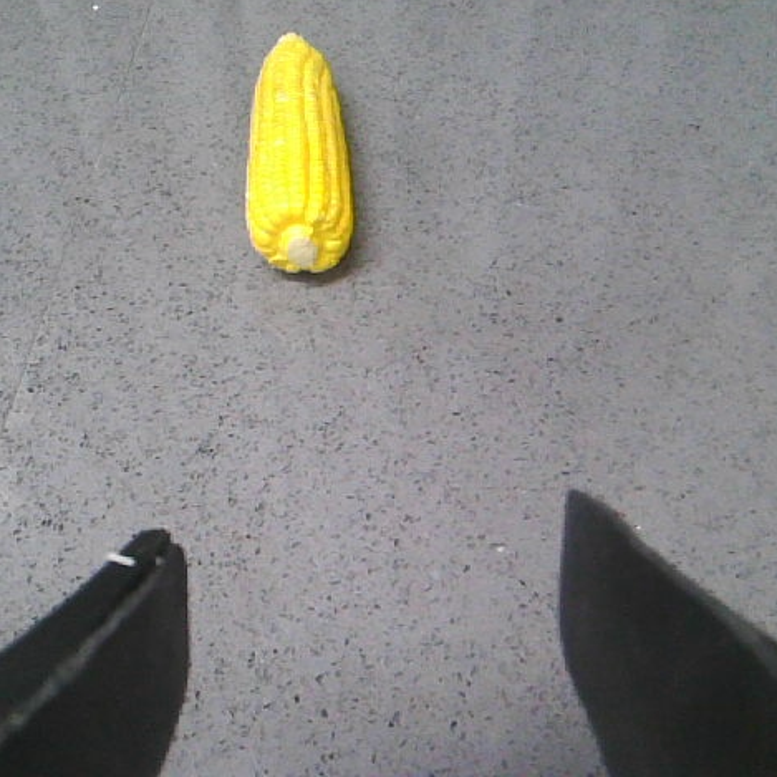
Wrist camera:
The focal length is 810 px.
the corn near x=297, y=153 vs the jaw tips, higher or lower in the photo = higher
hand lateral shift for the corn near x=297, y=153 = left by 1.4 inches
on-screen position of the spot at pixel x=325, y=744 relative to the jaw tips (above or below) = below
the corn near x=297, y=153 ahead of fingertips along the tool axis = 11.5 inches
